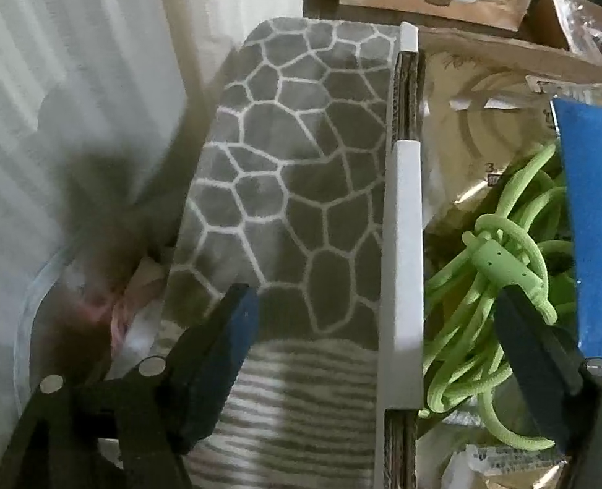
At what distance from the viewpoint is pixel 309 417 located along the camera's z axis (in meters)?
0.151

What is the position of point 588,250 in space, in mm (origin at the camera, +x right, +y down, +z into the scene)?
(104, 5, 110)

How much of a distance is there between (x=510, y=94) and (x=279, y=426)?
17.8 centimetres

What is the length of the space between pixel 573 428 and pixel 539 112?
13.6 cm

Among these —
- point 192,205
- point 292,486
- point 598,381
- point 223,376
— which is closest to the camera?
point 598,381

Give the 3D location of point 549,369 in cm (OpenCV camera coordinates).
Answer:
(5.3, 3.0, 6.8)

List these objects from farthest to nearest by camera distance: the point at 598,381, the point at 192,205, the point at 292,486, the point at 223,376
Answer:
1. the point at 192,205
2. the point at 292,486
3. the point at 223,376
4. the point at 598,381

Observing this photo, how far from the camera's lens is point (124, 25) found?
7.76 inches

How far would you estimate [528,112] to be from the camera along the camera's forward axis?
0.447 ft

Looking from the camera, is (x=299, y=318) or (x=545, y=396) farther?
(x=299, y=318)

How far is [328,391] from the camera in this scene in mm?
155

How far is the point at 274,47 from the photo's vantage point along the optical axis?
0.762 ft

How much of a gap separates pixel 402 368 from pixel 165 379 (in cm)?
6.4

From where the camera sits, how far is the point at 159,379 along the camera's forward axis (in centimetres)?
7.8

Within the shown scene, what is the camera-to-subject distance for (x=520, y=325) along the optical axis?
0.274 ft

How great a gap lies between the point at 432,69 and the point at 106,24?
200mm

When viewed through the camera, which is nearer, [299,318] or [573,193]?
[573,193]

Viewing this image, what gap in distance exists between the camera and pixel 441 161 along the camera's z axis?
0.135m

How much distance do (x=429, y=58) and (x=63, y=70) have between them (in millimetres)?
235

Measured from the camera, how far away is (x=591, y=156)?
0.118 metres

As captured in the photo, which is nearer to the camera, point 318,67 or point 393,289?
point 393,289

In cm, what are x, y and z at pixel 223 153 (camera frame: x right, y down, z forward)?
(-4.4, -4.8, 20.2)

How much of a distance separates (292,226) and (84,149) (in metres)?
0.210
